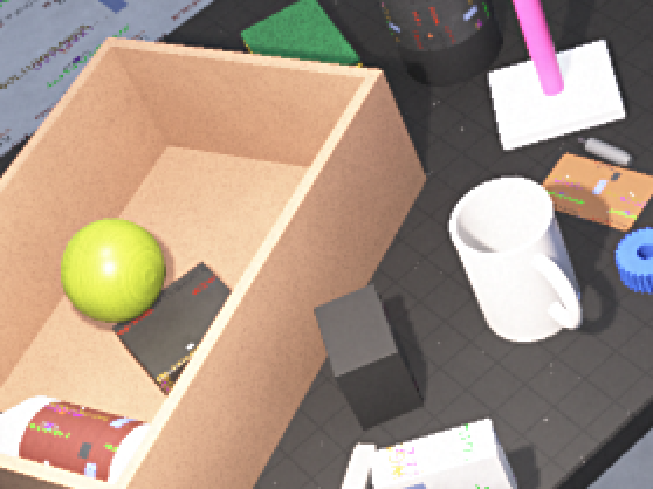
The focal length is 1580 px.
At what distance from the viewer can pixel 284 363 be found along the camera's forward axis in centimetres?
111.4

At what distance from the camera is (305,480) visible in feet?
3.587

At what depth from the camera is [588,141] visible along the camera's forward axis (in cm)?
120.2

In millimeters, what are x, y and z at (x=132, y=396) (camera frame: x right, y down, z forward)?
(-145, 114, 1194)

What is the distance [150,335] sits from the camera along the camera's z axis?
46.70 inches

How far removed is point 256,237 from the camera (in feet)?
4.144

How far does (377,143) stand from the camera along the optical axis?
1.176m

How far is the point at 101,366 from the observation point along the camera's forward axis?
4.020 feet

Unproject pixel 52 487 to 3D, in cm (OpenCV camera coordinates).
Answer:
(-17.3, 15.4, 101.6)

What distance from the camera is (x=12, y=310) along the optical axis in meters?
1.243

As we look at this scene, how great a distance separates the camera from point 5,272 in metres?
1.230
